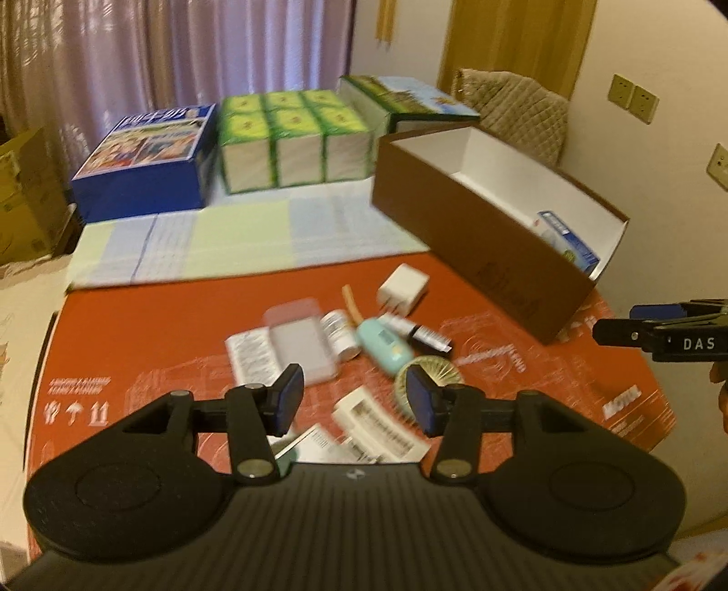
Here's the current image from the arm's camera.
1. If the blue box @ (145, 159) were picked up and set down at the grey case @ (303, 350), which way would it have moved across the image: left or right?
(A) left
(B) right
(B)
2. Determine whether the checked cloth @ (227, 241) must move left or right to become horizontally centred in the image.
(A) left
(B) right
(B)
3. To place the blue box @ (145, 159) at the black-tipped tube, which direction across the image would it travel, left or right?
(A) right
(B) left
(A)
4. When the teal handheld fan is moved over to the picture box @ (408, 102), does it end up farther from the camera or closer to it?
(A) closer
(B) farther
(B)
5. The blue carton @ (568, 241) stays where it is. Does the picture box @ (408, 102) need to move up or down in the image to get there?
(A) down
(B) up
(A)
6. Please state whether the small white bottle is down or up from the blue carton @ (568, 241) in the image frame.
(A) down
(B) up
(A)
7. If the blue box @ (145, 159) were picked up and set down at the white charger, which way would it have moved across the image: left or right?
(A) right
(B) left
(A)
8. Camera stays still; the blue carton @ (568, 241) moves. Right or left to be horizontally centred?
(A) right
(B) left
(B)
